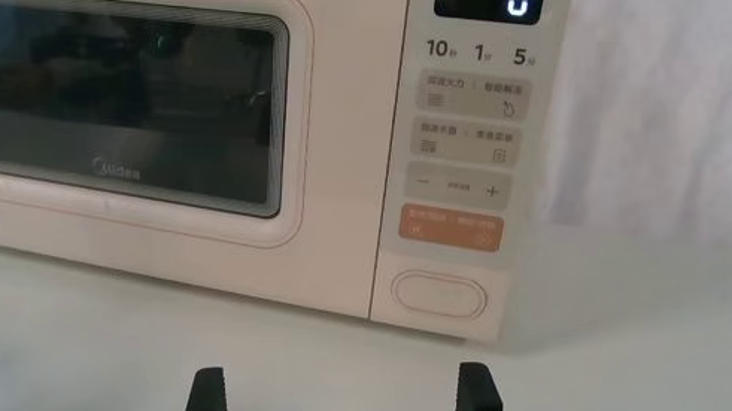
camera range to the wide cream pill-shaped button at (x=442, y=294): 35.8 centimetres
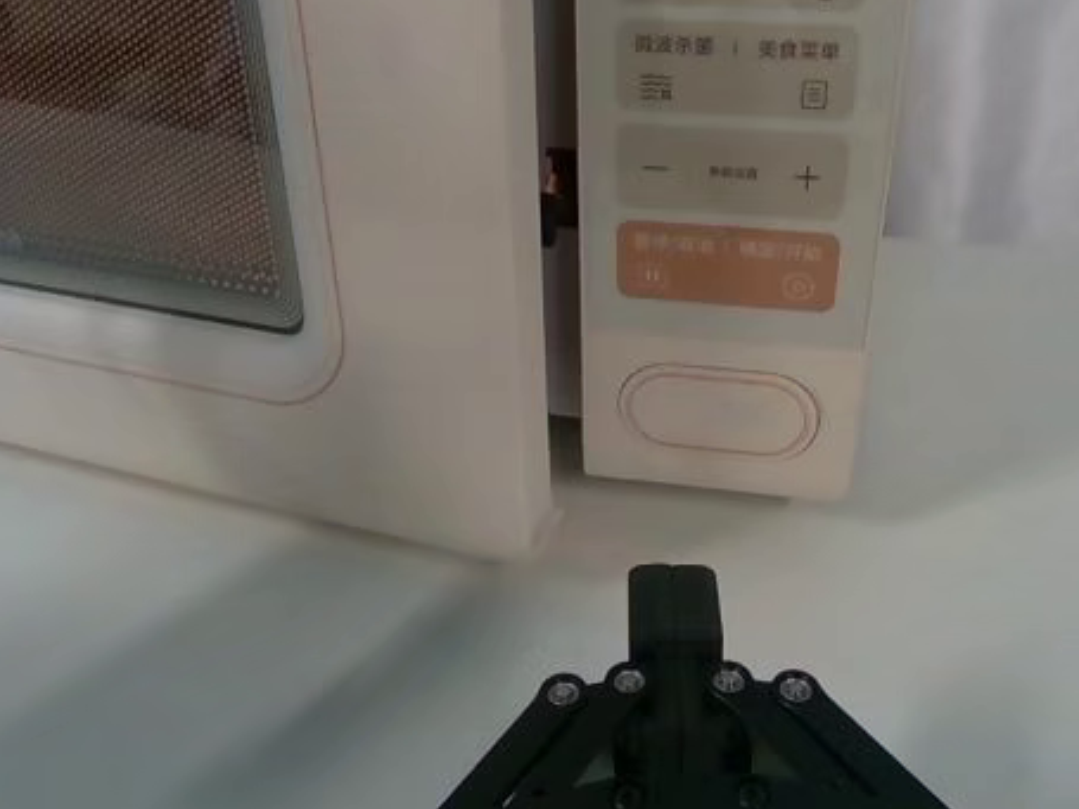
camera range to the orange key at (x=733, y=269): 24.8 centimetres
